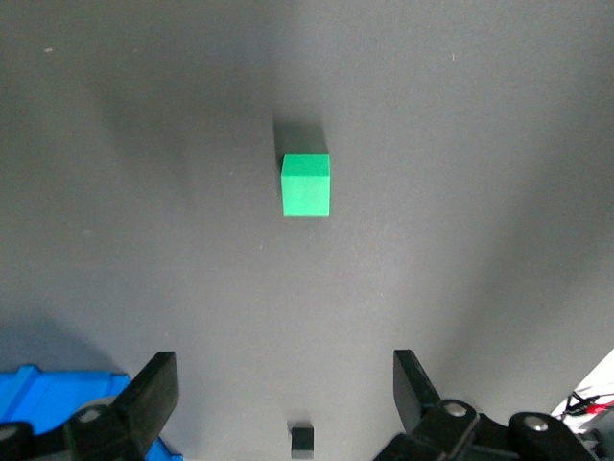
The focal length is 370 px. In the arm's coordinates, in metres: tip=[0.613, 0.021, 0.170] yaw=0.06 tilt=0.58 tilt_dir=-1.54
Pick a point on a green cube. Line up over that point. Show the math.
Green cube: pixel (305, 172)
Spot straight below the gripper: (297, 200)
Gap right in the picture ≈ 0.006 m
Gap up in the picture ≈ 0.021 m
Picture right, in the arm's axes = (cos(yaw), sin(yaw)) = (cos(0.06), sin(0.06)) = (0.998, 0.060)
Picture up, in the arm's axes = (-sin(yaw), cos(yaw)) = (-0.060, 0.998)
Move = gap right × picture right + gap up × picture up = 0.006 × (0.998, 0.060) + 0.021 × (-0.060, 0.998) = (0.005, 0.021) m
Target = tip + move = (0.613, 0.021) + (0.005, 0.021) = (0.618, 0.042) m
Distance to move = √(0.005² + 0.021²) = 0.022 m
Lined up already (within 0.02 m)? 0.022 ≥ 0.02, so no
